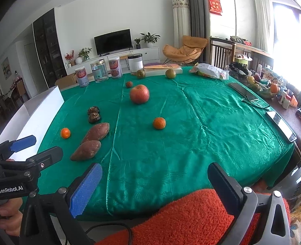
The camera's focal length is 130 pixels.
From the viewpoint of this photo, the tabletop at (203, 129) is 30 cm away.
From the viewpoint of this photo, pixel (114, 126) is 35 cm away.
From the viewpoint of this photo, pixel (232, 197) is 6 cm away.
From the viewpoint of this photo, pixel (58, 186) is 21 cm away.
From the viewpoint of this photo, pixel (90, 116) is 36 cm away.
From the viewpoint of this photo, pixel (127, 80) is 62 cm away.
